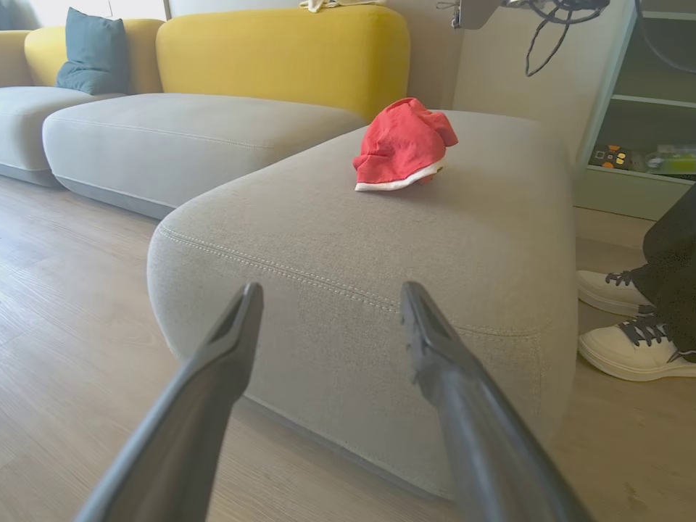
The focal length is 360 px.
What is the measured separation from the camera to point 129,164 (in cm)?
103.2

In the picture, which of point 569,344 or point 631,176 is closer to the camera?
point 569,344

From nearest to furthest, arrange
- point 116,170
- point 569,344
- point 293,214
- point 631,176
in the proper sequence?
1. point 569,344
2. point 293,214
3. point 116,170
4. point 631,176

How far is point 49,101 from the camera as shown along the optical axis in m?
1.26

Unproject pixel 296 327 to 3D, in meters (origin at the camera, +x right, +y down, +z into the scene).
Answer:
(-0.058, 0.074, 0.402)

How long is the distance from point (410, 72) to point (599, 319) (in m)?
1.05

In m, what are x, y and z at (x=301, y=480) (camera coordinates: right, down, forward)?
(-0.069, 0.325, 0.530)

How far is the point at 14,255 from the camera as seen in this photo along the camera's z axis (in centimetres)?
97.8

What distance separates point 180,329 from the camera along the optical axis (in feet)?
1.70

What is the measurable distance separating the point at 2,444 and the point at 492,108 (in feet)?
5.89

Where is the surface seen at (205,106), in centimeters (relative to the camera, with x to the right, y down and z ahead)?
(-42.5, -46.0, 103.6)

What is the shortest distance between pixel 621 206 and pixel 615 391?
42.69 inches

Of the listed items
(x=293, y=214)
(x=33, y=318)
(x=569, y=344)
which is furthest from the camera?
(x=33, y=318)

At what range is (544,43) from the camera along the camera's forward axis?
1308mm

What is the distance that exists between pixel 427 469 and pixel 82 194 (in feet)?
4.56

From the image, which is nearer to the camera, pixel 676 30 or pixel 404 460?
pixel 404 460

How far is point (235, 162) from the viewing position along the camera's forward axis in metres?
0.87

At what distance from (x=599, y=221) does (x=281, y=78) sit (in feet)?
4.48

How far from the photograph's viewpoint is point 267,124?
90.8 centimetres

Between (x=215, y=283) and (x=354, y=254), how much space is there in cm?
18.1

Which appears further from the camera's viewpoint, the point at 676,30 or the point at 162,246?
the point at 676,30

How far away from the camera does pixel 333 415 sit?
435 mm

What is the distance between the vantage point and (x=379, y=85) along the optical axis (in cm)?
114.8
